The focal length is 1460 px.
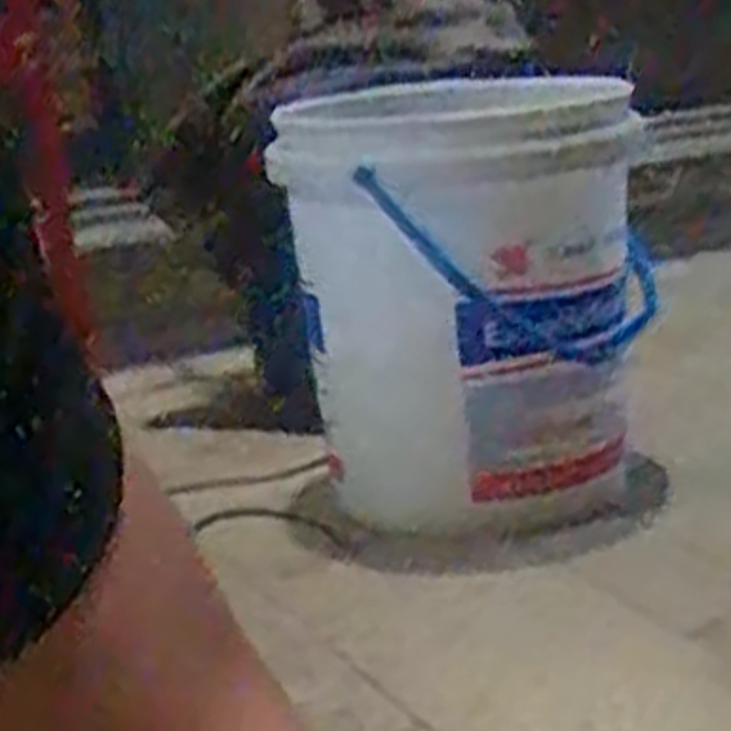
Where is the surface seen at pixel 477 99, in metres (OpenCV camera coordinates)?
(0.089, -0.210, 1.178)

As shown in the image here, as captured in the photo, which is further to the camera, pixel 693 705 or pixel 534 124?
pixel 534 124

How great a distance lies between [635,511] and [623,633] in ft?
0.687

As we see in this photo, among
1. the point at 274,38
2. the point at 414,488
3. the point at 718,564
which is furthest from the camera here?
the point at 274,38

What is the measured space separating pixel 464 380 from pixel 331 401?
148mm

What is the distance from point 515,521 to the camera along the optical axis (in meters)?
1.144

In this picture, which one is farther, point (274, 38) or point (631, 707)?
point (274, 38)

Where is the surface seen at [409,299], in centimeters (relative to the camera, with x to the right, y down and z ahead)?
(3.3, -4.9, 109.9)

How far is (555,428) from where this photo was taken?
1120 mm

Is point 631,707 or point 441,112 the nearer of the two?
point 631,707

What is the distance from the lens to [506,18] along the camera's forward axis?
1496 millimetres

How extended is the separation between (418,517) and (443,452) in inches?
2.82

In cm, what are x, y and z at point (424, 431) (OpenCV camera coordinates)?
(4.6, 5.2, 114.6)

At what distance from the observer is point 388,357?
1142 millimetres

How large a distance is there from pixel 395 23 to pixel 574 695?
77.9 centimetres

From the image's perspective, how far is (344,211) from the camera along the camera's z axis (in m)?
1.126

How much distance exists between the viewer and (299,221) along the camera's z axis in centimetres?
116.3

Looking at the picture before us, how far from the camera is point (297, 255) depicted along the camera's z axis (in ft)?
3.875

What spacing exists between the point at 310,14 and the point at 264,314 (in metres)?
0.329

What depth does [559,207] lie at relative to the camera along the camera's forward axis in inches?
42.95

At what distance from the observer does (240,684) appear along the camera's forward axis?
0.328 m

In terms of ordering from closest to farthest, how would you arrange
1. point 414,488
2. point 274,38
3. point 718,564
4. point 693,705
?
point 693,705, point 718,564, point 414,488, point 274,38

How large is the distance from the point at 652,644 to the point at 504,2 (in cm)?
78.5
